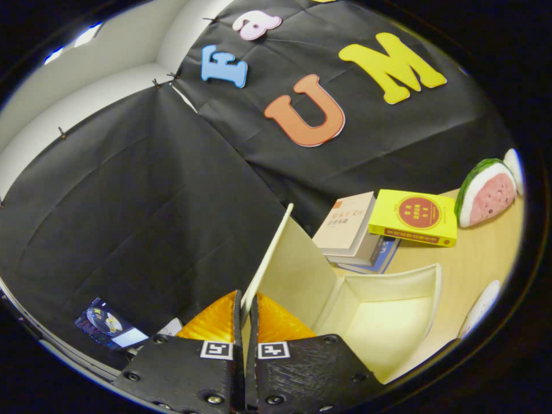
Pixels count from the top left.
Looking through the camera, the black cloth wall located at [154, 201] is about 716 millimeters away.
The camera is separated from the surface at [223, 100] by 829 millimeters.
Between the surface at [190, 236] and the black cloth wall located at [154, 201], the distance is 254 millimeters.
Weighing the surface at [247, 153] against the surface at [211, 280] for camera distance, the nearer is the surface at [211, 280].
The distance from the surface at [222, 169] to the surface at [223, 100] is 464 millimeters.
In this image, the depth of the surface at [116, 131] is roughly 635 millimeters.
Measured in 3D, the distance from the surface at [116, 131] to the surface at [211, 280] is 1052 millimeters.
